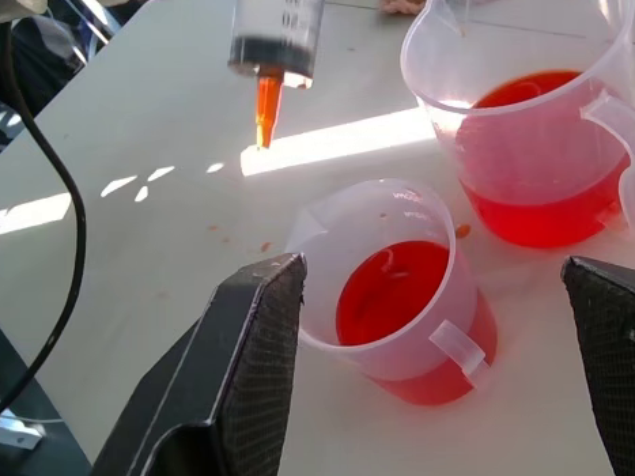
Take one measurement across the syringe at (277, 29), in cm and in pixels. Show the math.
Actual span ~ 3.0 cm
Edge pixels: (233, 25), (317, 33)
Span in the image = sqrt((317 - 233)**2 + (33 - 25)**2) = 84 px
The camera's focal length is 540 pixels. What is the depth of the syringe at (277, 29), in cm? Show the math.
Distance = focal length * actual span / span in the image = 540 * 3.0 / 84 = 19.3 cm
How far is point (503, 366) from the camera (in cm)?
24.8
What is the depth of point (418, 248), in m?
0.249
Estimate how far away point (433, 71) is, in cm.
24.9
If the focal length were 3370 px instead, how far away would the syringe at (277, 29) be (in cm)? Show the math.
Distance = focal length * actual span / span in the image = 3370 * 3.0 / 84 = 120.4 cm
